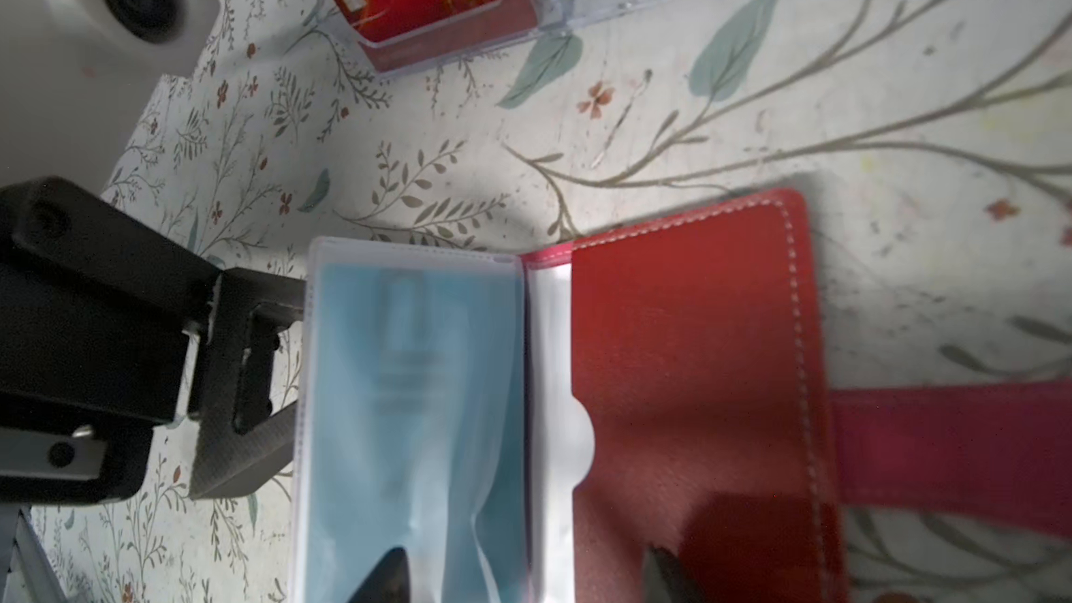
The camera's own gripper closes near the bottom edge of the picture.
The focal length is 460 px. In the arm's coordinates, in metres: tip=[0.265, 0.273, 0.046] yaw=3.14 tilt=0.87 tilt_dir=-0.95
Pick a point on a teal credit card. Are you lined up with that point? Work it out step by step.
Teal credit card: at (409, 411)
Going straight down, the gripper lands at: (588, 542)
Error right in the image ≈ -0.035 m
Error up in the image ≈ 0.032 m
Image right, in the arm's axes = (cos(yaw), sin(yaw)) = (cos(3.14), sin(3.14)) = (-1.000, 0.002)
Image up, in the arm's axes = (-sin(yaw), cos(yaw)) = (-0.002, -1.000)
Move = error right · image right + error up · image up = -0.035 · (-1.000, 0.002) + 0.032 · (-0.002, -1.000) = (0.035, -0.032) m
New position = tip + move = (0.265, 0.273) + (0.035, -0.032) = (0.300, 0.241) m
Distance to move = √(0.035² + (-0.032)²) = 0.047 m
Lined up (within 0.02 m)? 0.047 ≥ 0.02, so no
